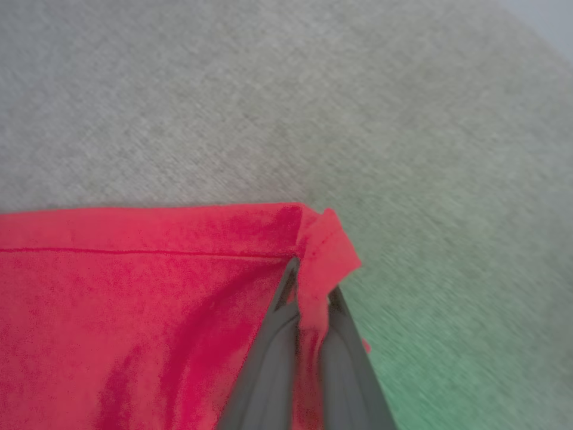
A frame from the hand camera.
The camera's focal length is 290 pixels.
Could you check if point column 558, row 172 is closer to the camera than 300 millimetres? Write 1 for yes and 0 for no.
1
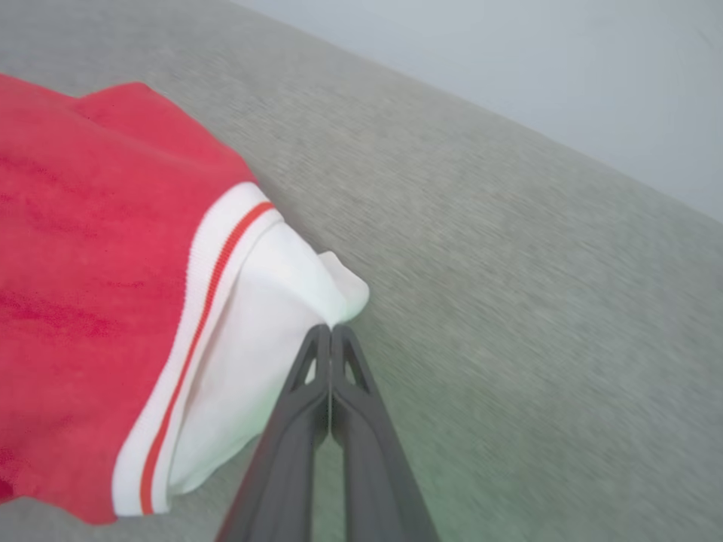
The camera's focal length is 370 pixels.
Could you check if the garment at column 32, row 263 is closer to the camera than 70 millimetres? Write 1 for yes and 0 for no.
0
